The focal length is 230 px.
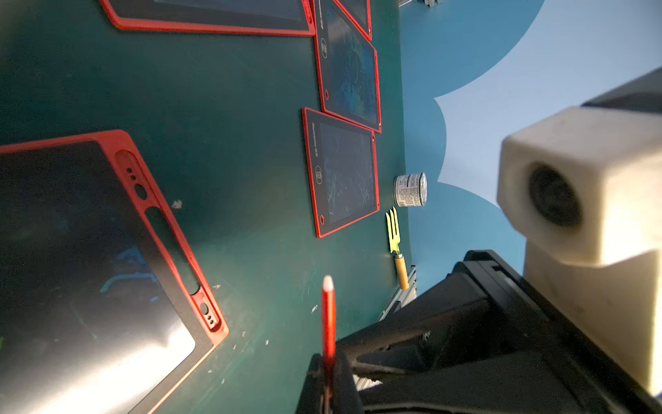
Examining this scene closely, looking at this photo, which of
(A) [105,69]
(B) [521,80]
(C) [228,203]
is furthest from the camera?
(B) [521,80]

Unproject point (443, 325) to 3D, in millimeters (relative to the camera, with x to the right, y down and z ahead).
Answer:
(54, 45, 107)

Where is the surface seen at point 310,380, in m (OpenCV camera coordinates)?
(-0.005, 0.049, 0.077)

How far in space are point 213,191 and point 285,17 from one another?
18.6 cm

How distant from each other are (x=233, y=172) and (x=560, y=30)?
0.731 m

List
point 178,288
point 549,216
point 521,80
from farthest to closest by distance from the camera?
point 521,80, point 178,288, point 549,216

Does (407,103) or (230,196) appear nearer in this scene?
(230,196)

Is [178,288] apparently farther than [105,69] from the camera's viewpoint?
Yes

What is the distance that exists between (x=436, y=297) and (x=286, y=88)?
0.222 meters

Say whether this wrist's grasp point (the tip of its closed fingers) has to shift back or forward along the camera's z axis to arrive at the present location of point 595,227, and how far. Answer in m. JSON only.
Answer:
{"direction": "back", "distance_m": 0.042}

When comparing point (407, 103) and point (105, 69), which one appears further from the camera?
point (407, 103)

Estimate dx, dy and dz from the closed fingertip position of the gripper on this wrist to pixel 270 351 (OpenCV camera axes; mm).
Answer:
(-54, 64, 125)

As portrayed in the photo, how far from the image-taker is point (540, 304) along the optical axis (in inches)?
3.94

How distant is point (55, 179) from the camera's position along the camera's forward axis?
106 millimetres

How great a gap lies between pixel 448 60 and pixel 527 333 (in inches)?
26.61

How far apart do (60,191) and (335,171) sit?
0.835 feet

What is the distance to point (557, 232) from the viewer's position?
6.5cm

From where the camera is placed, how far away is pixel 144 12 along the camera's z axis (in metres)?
0.134

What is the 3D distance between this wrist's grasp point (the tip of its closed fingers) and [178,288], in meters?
0.112

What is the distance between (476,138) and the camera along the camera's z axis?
0.585 metres

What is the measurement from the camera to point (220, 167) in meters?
0.175

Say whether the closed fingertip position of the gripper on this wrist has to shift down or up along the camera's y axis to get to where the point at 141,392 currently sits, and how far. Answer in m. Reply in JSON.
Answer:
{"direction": "down", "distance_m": 0.042}

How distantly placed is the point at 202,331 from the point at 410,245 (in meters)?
0.635

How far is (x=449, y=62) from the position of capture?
22.64 inches

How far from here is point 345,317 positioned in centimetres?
34.6

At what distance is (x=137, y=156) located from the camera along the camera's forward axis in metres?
0.131

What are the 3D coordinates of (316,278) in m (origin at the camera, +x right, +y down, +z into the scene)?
(-0.013, 0.065, 0.283)
